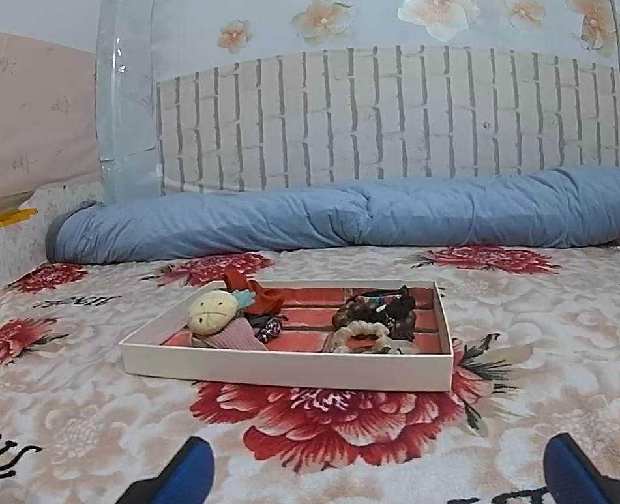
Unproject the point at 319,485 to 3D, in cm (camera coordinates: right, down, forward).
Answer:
(0.2, 14.2, 21.7)

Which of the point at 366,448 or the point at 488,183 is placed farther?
the point at 488,183

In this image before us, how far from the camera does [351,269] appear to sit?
2.416ft

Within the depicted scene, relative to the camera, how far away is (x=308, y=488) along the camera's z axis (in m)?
0.216

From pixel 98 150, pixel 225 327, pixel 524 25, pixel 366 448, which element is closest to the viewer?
pixel 366 448

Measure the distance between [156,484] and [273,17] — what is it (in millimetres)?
1526

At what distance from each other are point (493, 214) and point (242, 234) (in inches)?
23.66

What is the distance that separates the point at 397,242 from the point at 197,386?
25.86 inches

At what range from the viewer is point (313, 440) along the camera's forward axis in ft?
0.868

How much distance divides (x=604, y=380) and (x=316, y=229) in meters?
0.743

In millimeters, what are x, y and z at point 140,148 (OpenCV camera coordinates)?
(-673, -421, 1455)

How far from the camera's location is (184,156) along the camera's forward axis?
1.448m

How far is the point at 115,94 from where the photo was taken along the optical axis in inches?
55.65

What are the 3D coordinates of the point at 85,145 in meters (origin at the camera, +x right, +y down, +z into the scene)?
(-0.857, -0.431, 1.320)

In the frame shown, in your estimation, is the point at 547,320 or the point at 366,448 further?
the point at 547,320

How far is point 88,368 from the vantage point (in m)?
0.402

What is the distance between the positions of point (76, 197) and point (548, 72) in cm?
171.9

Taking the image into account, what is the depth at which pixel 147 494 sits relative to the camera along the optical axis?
0.076 meters

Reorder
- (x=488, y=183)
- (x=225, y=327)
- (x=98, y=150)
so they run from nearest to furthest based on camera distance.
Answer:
(x=225, y=327) < (x=488, y=183) < (x=98, y=150)

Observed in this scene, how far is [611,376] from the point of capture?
0.903ft

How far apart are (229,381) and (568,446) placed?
1.037ft

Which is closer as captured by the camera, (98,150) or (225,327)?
(225,327)

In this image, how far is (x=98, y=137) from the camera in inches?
54.70
